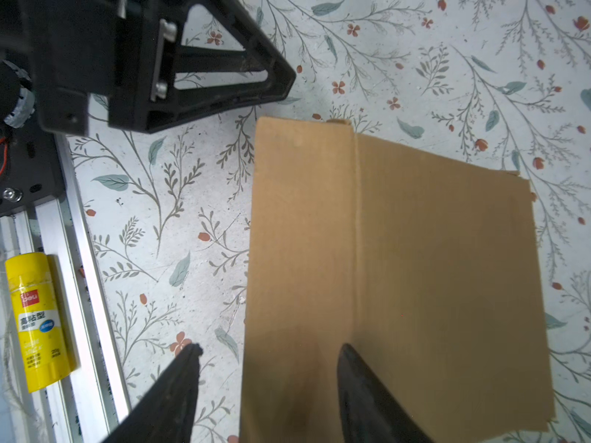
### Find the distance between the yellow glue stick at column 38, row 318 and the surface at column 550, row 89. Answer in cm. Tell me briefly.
About 49.1 centimeters, straight-line.

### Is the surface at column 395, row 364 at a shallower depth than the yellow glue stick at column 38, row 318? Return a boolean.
True

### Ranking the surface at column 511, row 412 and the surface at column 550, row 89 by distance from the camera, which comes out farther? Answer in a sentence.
The surface at column 550, row 89 lies farther out.

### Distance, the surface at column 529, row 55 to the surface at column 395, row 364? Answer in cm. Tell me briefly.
Looks like 32.2 centimeters.

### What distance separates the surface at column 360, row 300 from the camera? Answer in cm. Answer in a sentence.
It's 11.5 centimeters away.

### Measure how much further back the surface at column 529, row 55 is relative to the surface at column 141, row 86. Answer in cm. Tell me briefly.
18.3 centimeters, approximately.

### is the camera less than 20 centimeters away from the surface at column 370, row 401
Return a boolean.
True

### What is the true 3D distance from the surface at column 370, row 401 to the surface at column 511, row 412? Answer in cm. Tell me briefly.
Around 13.6 centimeters.

